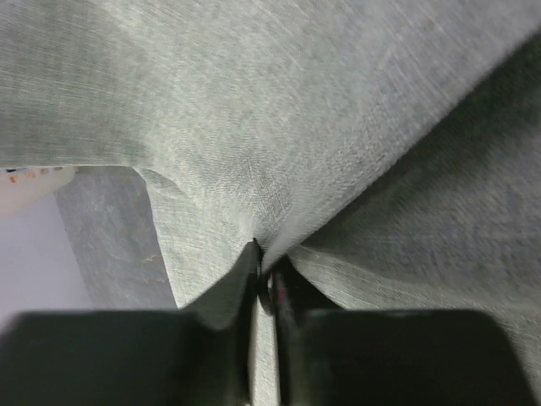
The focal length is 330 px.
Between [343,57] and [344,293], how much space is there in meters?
0.088

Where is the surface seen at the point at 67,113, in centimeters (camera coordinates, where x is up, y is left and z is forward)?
(4.8, 10.7, 17.4)

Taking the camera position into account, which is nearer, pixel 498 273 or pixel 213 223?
pixel 498 273

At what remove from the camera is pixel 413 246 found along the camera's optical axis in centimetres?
10.7

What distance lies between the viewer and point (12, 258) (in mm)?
555

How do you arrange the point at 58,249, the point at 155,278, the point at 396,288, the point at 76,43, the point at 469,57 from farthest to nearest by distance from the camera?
the point at 58,249 → the point at 155,278 → the point at 76,43 → the point at 396,288 → the point at 469,57

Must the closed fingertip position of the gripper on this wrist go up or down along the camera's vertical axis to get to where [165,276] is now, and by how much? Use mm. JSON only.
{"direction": "down", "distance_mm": 43}

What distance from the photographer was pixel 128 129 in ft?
0.617

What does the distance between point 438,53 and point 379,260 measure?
2.66 inches

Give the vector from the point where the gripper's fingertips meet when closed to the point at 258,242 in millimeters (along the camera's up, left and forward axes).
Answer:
(4, 3, -3)

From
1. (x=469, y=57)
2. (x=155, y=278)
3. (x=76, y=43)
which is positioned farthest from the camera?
(x=155, y=278)

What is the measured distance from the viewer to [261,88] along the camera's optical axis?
134 millimetres

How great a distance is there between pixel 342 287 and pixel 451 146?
2.66 inches

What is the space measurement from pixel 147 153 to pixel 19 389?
0.178 metres

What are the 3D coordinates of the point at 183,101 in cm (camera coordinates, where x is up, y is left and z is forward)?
(5.2, 4.3, 16.6)

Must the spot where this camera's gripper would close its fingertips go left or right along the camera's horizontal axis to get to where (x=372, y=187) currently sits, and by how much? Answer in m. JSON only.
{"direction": "right", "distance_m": 0.037}

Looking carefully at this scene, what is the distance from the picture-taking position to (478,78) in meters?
0.084

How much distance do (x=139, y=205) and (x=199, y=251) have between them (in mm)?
102

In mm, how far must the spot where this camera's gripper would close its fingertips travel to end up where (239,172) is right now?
38

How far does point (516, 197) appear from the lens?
0.282ft

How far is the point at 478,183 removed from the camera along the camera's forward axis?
9.1cm

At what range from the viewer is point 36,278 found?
592mm

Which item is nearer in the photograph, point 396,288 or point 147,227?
point 396,288

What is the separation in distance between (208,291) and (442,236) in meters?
0.072

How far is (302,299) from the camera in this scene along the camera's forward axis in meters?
0.090

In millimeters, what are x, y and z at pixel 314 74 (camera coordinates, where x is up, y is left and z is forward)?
(46, -16, 117)
